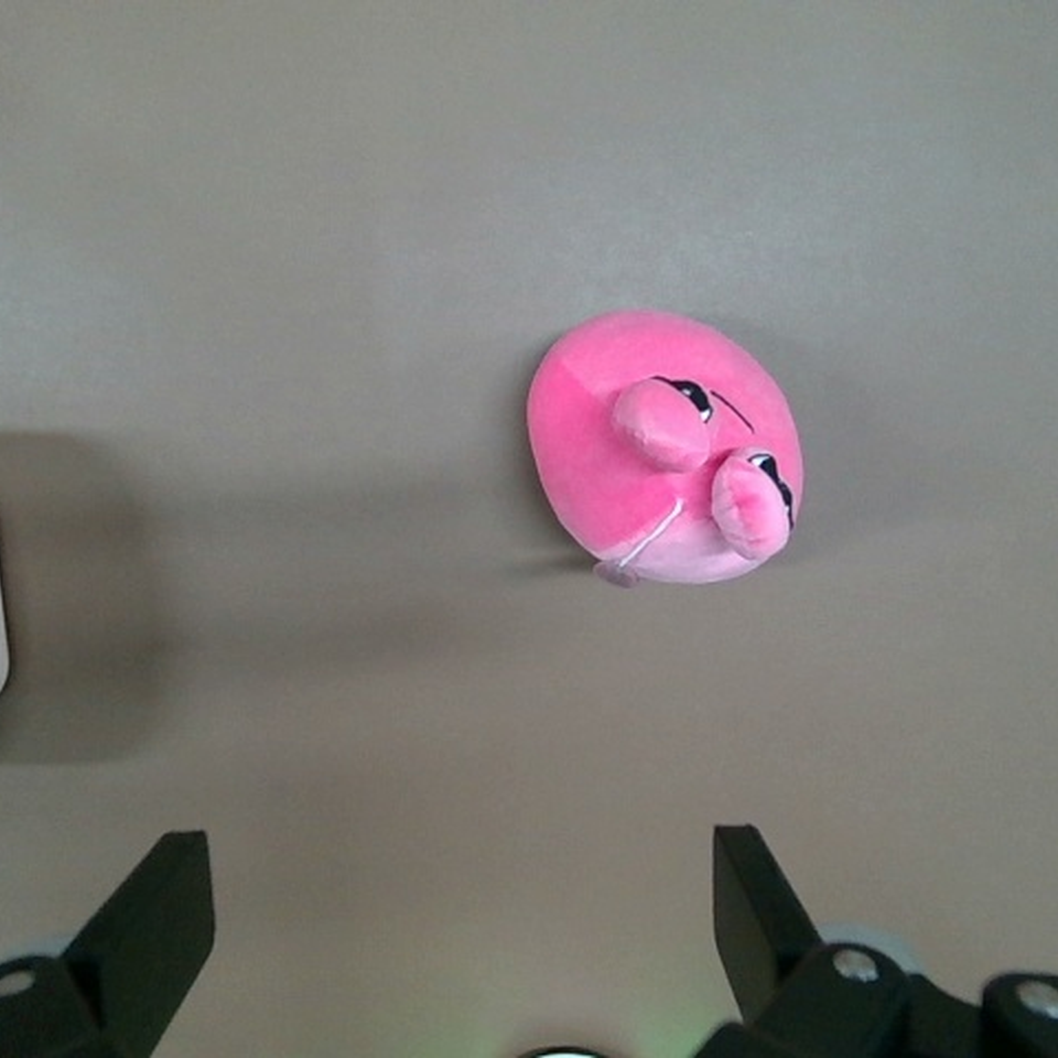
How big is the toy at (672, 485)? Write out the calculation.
True size ≈ 16.5 cm
Endpoints: (638, 312), (692, 582)
Size in pixels = sqrt((692 - 638)^2 + (582 - 312)^2) = 275 px
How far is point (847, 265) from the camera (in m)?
0.574
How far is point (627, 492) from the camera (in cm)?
47.4
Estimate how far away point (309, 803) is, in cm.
66.1
